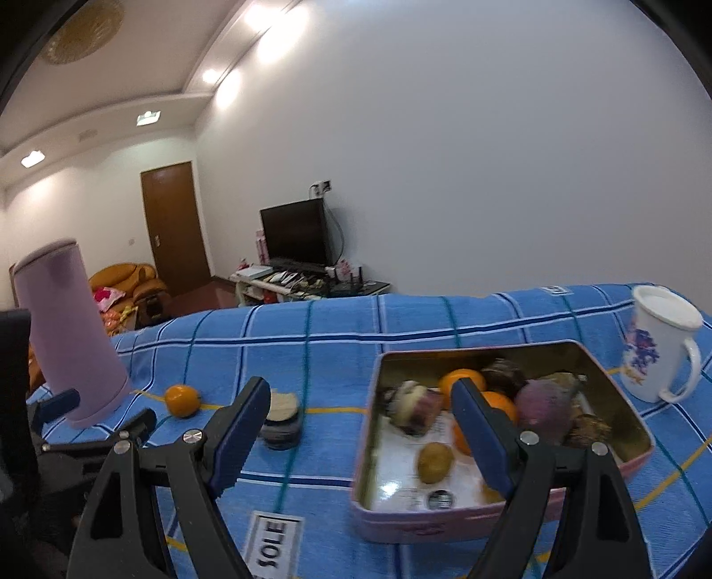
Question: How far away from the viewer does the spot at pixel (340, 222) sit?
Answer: 172.9cm.

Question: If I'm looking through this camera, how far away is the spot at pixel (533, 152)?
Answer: 81.5cm.

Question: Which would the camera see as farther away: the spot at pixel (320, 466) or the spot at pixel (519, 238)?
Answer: The spot at pixel (519, 238).

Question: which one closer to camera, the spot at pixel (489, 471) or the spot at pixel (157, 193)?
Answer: The spot at pixel (489, 471).

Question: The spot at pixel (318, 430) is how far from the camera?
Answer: 22.1cm.

